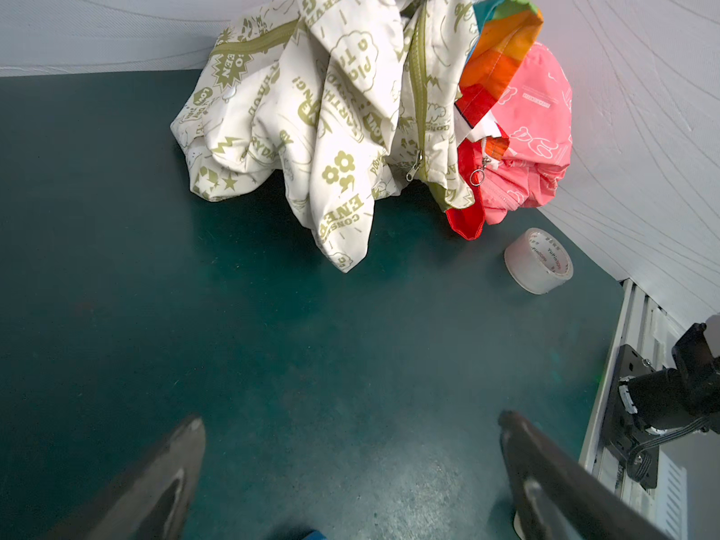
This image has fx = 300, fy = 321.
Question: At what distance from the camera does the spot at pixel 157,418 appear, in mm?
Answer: It's roughly 227 millimeters from the lens.

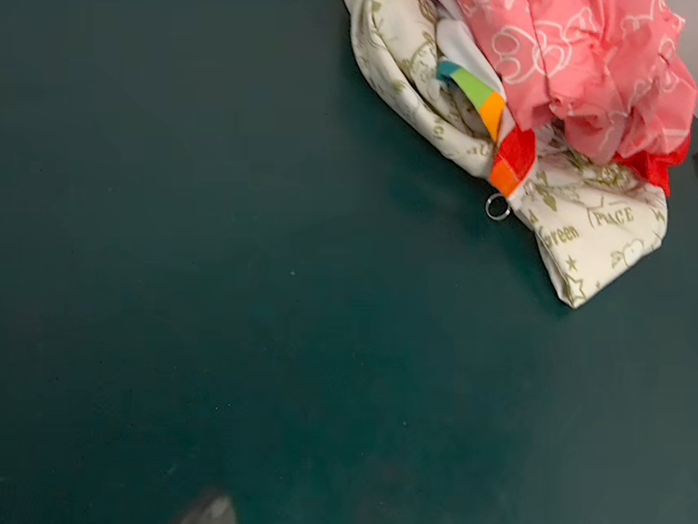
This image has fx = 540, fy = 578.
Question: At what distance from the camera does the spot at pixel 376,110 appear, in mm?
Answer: It's roughly 449 millimeters from the lens.

